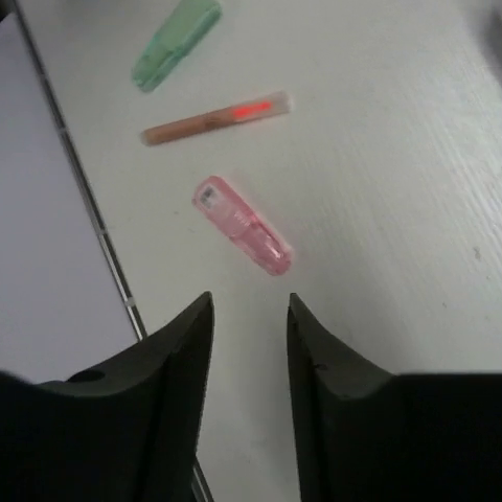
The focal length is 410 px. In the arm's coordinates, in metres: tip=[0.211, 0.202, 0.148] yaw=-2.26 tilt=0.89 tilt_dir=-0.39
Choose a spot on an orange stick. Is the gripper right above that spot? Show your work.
Orange stick: at (214, 118)
Spot straight below the gripper: (327, 273)
Error right in the picture ~ -0.080 m
Error up in the picture ~ 0.108 m
Picture right, in the arm's axes = (cos(yaw), sin(yaw)) = (cos(-2.26), sin(-2.26)) = (-0.636, -0.772)
Picture up, in the arm's axes = (-sin(yaw), cos(yaw)) = (0.772, -0.636)
Move = error right * picture right + error up * picture up = -0.080 * (-0.636, -0.772) + 0.108 * (0.772, -0.636) = (0.134, -0.007) m
Goal = tip + move = (0.211, 0.202) + (0.134, -0.007) = (0.345, 0.195) m
Distance to move = sqrt(0.134**2 + (-0.007)**2) = 0.134 m
Lined up (within 0.02 m)? 0.134 >= 0.02, so no
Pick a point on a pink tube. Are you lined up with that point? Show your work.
Pink tube: at (243, 226)
Spot straight below the gripper: (327, 273)
Error right in the picture ~ -0.059 m
Error up in the picture ~ 0.032 m
Picture right, in the arm's axes = (cos(yaw), sin(yaw)) = (cos(-2.26), sin(-2.26)) = (-0.636, -0.772)
Picture up, in the arm's axes = (-sin(yaw), cos(yaw)) = (0.772, -0.636)
Move = error right * picture right + error up * picture up = -0.059 * (-0.636, -0.772) + 0.032 * (0.772, -0.636) = (0.062, 0.025) m
Goal = tip + move = (0.211, 0.202) + (0.062, 0.025) = (0.273, 0.227) m
Distance to move = sqrt(0.062**2 + 0.025**2) = 0.067 m
Lined up (within 0.02 m)? 0.067 >= 0.02, so no
